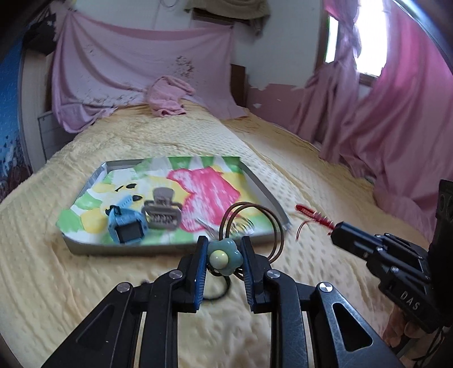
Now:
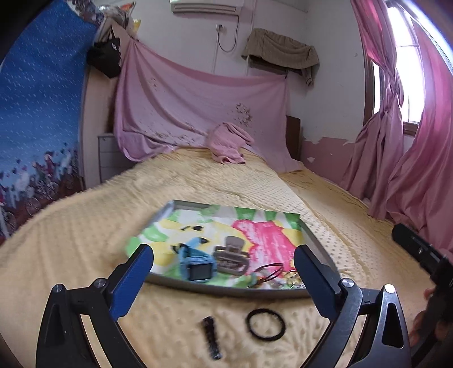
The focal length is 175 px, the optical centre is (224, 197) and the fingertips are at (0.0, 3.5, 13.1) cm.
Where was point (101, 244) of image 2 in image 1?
[43, 227]
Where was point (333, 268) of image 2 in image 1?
[280, 212]
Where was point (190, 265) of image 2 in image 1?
[117, 227]
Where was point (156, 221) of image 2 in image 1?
[90, 188]
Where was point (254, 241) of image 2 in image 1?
[191, 190]
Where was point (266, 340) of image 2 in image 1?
[211, 300]
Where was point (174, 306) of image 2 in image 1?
[111, 275]
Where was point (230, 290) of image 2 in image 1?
[161, 247]
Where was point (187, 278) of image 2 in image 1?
[119, 241]
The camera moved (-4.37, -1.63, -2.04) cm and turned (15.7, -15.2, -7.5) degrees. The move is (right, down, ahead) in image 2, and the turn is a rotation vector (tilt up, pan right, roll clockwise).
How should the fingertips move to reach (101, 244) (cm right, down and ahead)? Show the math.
Match in image 1: (43, 227)
Lens distortion: too large to triangulate
Depth ~ 25.5 cm
Right of the camera ~ -22.5 cm
Down from the camera ~ 8.7 cm
Offset = (right, down, depth) - fingertips = (-22.5, 8.7, 25.5) - (0.0, 3.5, 13.1) = (-22.5, 5.2, 12.4) cm
Would closing now pinch that exact spot? no
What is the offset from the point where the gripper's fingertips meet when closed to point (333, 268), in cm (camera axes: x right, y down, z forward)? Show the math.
Match in image 1: (280, 212)
Lens distortion: too large to triangulate
Depth ~ 26.0 cm
Right of the camera ~ 20.5 cm
Down from the camera ~ 13.2 cm
Offset = (right, down, depth) - fingertips = (20.5, 13.2, 26.0) - (0.0, 3.5, 13.1) = (20.5, 9.7, 12.9) cm
Would closing now pinch that exact spot? no
